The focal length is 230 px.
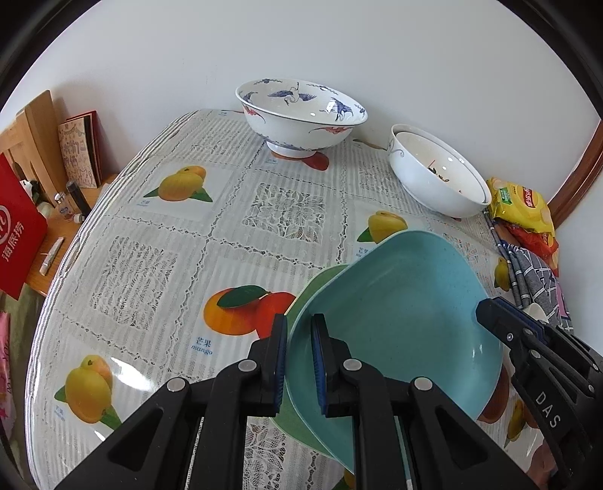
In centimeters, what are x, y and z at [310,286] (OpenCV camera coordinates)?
(0.9, 1.7, 16.4)

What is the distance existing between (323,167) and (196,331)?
0.259 meters

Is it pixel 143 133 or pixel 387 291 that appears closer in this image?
pixel 387 291

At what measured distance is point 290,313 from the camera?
0.150 metres

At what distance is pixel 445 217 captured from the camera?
30.6cm

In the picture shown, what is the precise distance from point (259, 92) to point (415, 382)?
0.383 meters

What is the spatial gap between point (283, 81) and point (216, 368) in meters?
0.398

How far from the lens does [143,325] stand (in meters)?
0.154

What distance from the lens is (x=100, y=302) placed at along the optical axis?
0.151 meters

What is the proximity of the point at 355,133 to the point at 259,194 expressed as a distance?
26.1cm

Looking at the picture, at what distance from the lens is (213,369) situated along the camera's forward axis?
152 mm

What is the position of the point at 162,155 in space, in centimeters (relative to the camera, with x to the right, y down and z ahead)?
(-18.9, -14.9, 26.0)

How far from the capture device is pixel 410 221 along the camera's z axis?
0.272 meters

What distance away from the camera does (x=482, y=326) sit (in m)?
0.130

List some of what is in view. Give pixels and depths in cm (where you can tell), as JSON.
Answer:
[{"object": "table", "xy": [150, 233], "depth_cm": 19.6}, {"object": "teal square plate", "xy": [395, 302], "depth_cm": 14.4}, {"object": "red bag", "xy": [19, 233]}, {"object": "green plate", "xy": [323, 282]}, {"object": "blue-and-white crane bowl", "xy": [301, 113], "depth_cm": 32.7}]

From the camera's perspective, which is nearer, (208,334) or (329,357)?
(329,357)

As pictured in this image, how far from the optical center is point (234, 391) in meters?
0.064
